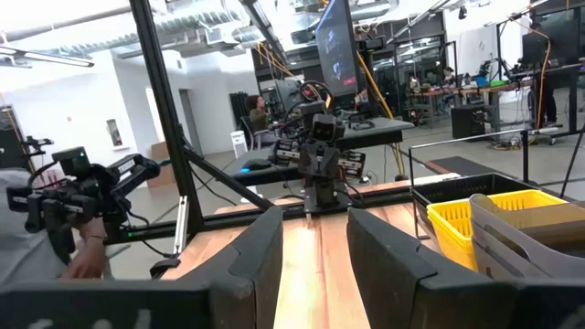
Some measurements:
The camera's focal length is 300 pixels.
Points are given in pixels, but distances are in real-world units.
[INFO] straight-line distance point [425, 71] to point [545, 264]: 4.9m
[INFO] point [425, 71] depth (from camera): 4.5m
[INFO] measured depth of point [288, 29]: 4.5m
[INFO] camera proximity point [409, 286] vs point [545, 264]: point [409, 286]
